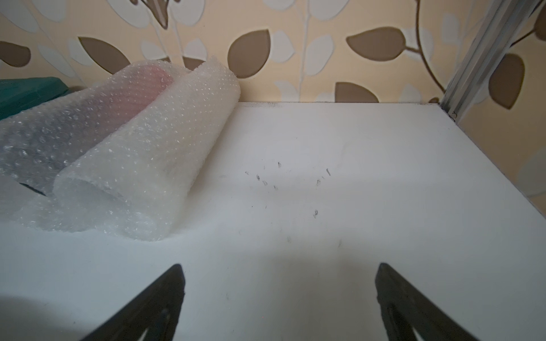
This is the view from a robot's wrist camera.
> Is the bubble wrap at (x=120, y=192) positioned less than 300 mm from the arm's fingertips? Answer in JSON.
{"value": true}
